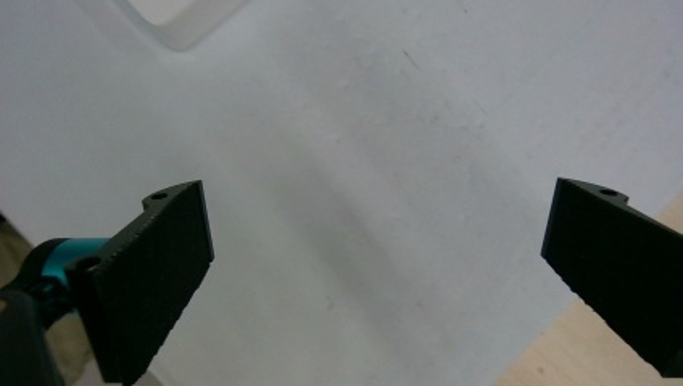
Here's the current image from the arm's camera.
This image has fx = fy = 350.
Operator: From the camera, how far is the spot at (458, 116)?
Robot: Depth: 214 millimetres.
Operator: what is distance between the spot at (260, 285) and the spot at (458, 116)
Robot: I get 156 millimetres.
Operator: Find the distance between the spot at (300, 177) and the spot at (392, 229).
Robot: Straight line: 62 millimetres.
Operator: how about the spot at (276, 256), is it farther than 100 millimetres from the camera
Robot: Yep.
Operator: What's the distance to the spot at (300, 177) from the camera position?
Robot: The camera is 206 millimetres from the spot at (300, 177).
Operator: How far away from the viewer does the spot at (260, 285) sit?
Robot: That's 202 millimetres.
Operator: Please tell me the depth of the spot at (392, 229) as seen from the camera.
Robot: It's about 208 millimetres away.
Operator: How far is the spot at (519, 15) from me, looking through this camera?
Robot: 220 millimetres.
